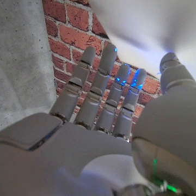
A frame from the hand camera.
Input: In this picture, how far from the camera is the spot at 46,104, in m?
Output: 0.843 m
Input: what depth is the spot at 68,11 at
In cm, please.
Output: 45.1 cm
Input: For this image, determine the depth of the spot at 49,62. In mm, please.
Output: 731 mm
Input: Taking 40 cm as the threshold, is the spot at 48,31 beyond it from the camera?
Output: Yes
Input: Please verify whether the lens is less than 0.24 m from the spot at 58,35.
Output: No
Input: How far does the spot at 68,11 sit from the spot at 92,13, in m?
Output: 0.095 m
